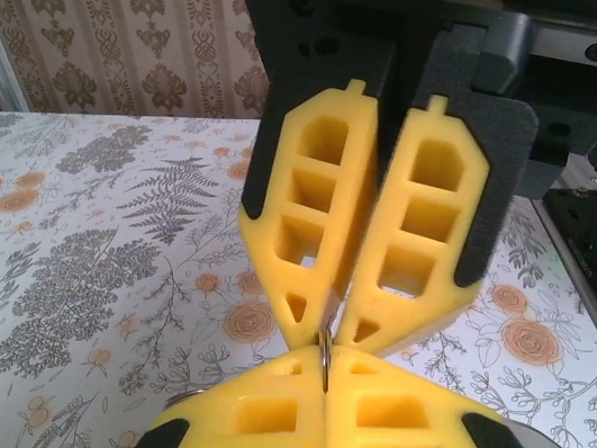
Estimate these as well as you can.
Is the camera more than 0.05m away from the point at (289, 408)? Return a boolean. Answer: true
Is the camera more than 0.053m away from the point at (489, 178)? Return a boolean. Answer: true
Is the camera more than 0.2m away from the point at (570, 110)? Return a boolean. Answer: false
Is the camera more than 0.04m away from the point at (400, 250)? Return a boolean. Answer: true
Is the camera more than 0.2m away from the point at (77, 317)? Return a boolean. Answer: true
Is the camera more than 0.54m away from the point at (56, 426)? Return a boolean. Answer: false
